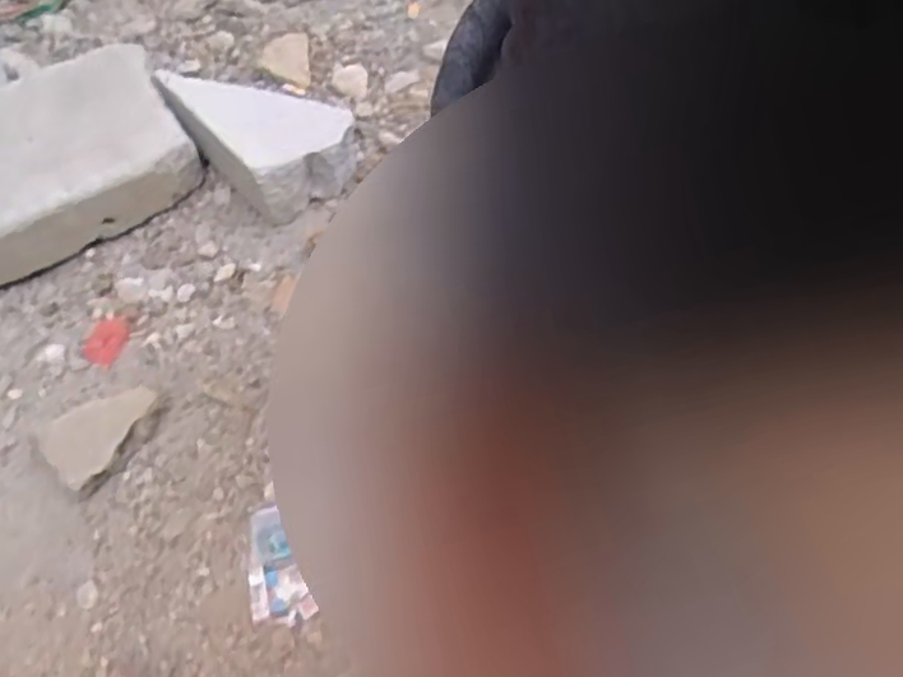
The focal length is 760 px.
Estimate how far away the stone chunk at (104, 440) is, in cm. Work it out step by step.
Edge pixels: (56, 477), (155, 390)
Actual size ~ 10.9 cm
Size in the image = sqrt((155 - 56)**2 + (477 - 390)**2) = 132 px
Depth = focal length * actual size / size in the image = 760 * 10.9 / 132 = 62.8 cm
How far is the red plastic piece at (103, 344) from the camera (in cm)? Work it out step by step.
Edge pixels: (122, 316), (92, 364)
Actual size ~ 5.3 cm
Size in the image = sqrt((122 - 92)**2 + (364 - 316)**2) = 57 px
Depth = focal length * actual size / size in the image = 760 * 5.3 / 57 = 70.7 cm
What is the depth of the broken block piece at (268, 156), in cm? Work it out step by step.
Edge pixels: (155, 84), (355, 124)
Actual size ~ 21.5 cm
Size in the image = sqrt((355 - 155)**2 + (124 - 84)**2) = 204 px
Depth = focal length * actual size / size in the image = 760 * 21.5 / 204 = 80.1 cm
